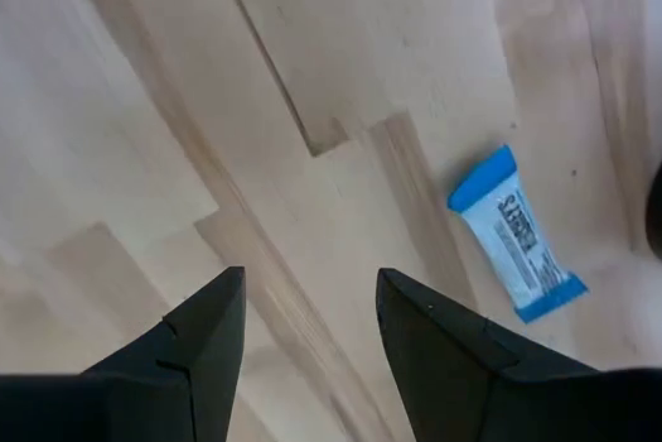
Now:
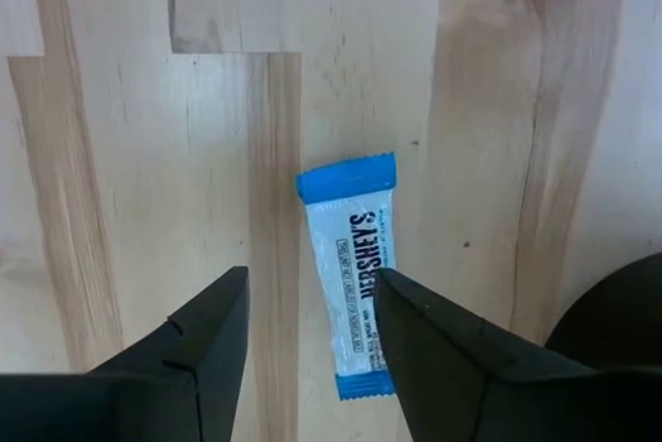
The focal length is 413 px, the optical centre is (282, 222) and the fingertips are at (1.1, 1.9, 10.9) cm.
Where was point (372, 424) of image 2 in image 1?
[549, 327]
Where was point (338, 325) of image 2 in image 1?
[512, 279]
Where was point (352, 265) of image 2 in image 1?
[511, 236]
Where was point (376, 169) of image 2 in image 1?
[500, 164]
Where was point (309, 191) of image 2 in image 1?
[459, 202]
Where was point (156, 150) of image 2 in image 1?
[327, 228]
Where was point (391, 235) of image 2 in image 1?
[528, 201]
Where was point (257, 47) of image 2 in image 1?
[374, 120]
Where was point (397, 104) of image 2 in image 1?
[491, 105]
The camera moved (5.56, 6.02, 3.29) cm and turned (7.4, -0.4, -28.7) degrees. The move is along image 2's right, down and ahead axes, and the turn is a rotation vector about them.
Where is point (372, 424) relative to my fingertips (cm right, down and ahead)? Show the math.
Same point in image 1: (549, 327)
Lens distortion: small
Corrected for the turn = (549, 327) rotated by (-7.4, 0.4, 28.7) degrees = (467, 511)
Disparity in x = 467 - 372 = 95 px
Pixels from centre = 467 - 282 = 185 px
Depth = (focal length * move right - pixels from centre * move ahead) / disparity = (413 * 5.56 - 185 * 3.29) / 95 = (2296.28 - 608.65) / 95 = 1687.63 / 95 = 17.8 cm
Right of the camera = (x - centre x) * depth / focal length = (372 - 282) * 17.8 / 413 = 3.9 cm
Down from the camera = (y - centre y) * depth / focal length = (424 - 222) * 17.8 / 413 = 8.7 cm
Offset = (right, down, depth) - fingertips = (3.9, 8.7, 17.8) - (1.1, 1.9, 10.9) = (2.8, 6.8, 6.9) cm
Between the fingers? no
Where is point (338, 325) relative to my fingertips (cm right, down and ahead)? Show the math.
Same point in image 1: (512, 279)
Lens distortion: small
Corrected for the turn = (512, 279) rotated by (-7.4, 0.4, 28.7) degrees = (454, 444)
Disparity in y = 444 - 325 = 119 px
Pixels from centre = 444 - 222 = 222 px
Depth = (focal length * move down - pixels from centre * move ahead) / disparity = (413 * 6.02 - 222 * 3.29) / 119 = (2486.26 - 730.38) / 119 = 1755.88 / 119 = 14.8 cm
Right of the camera = (x - centre x) * depth / focal length = (338 - 282) * 14.8 / 413 = 2.0 cm
Down from the camera = (y - centre y) * depth / focal length = (325 - 222) * 14.8 / 413 = 3.7 cm
Offset = (right, down, depth) - fingertips = (2.0, 3.7, 14.8) - (1.1, 1.9, 10.9) = (0.9, 1.8, 3.9) cm
Between the fingers? no
